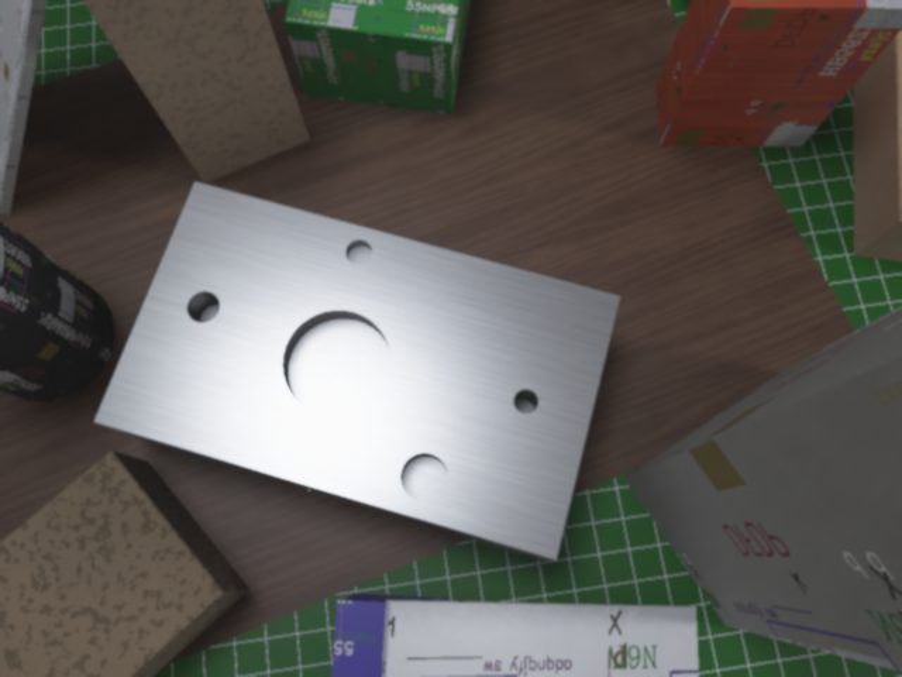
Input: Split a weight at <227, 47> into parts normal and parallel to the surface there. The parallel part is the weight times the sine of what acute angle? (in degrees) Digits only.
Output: 90
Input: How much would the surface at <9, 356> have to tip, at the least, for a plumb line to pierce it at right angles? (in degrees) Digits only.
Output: 90
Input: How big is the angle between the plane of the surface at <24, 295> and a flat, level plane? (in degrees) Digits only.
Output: 90
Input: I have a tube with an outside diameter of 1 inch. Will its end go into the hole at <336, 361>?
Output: Yes
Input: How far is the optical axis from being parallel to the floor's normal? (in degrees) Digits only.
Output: 16
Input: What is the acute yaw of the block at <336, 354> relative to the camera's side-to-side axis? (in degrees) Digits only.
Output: 16
